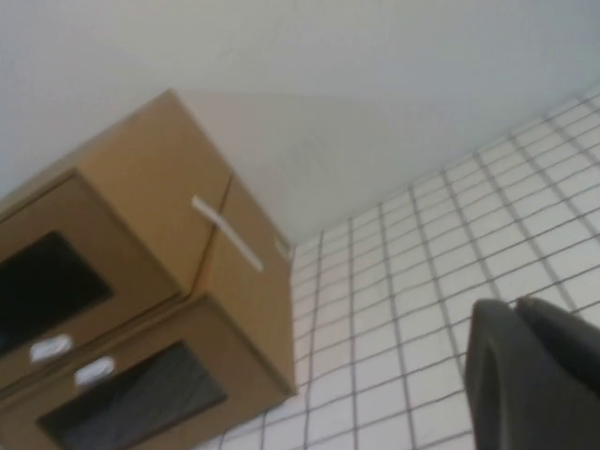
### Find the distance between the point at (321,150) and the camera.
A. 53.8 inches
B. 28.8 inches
B. 28.8 inches

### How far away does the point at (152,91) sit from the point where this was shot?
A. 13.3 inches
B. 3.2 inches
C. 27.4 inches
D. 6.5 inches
C. 27.4 inches

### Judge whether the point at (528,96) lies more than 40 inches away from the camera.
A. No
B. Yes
A. No

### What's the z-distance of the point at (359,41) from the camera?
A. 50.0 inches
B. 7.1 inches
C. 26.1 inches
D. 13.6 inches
C. 26.1 inches

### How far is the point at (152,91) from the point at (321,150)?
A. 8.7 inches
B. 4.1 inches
A. 8.7 inches

